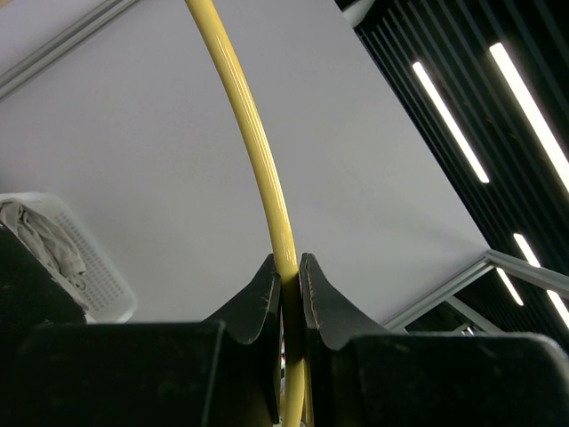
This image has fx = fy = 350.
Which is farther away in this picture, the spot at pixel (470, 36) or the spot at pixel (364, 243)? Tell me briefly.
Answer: The spot at pixel (470, 36) is more distant.
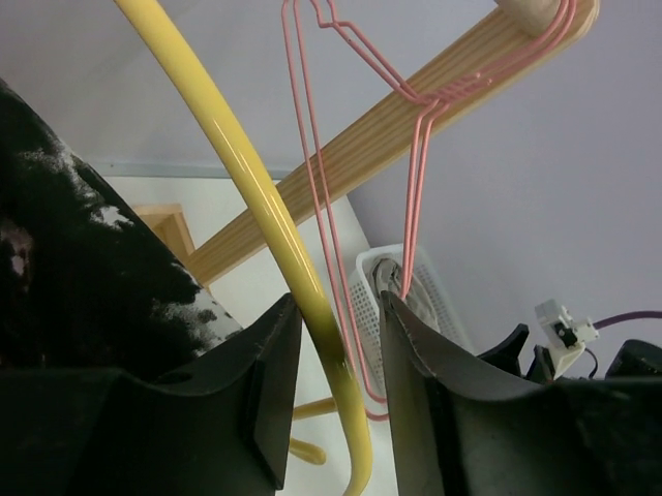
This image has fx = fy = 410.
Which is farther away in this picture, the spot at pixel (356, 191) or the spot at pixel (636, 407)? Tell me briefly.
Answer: The spot at pixel (356, 191) is more distant.
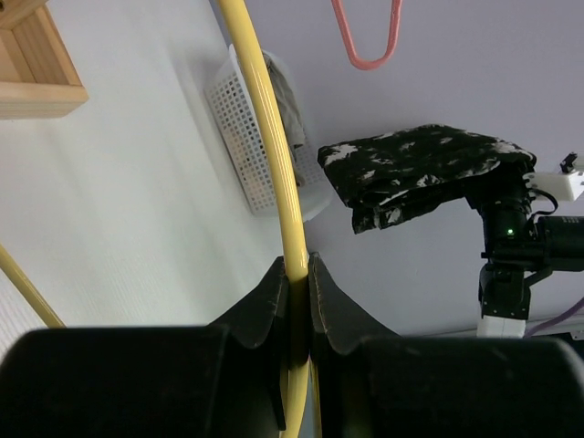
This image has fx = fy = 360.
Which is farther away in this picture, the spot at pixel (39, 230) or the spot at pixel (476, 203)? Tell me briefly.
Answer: The spot at pixel (476, 203) is more distant.
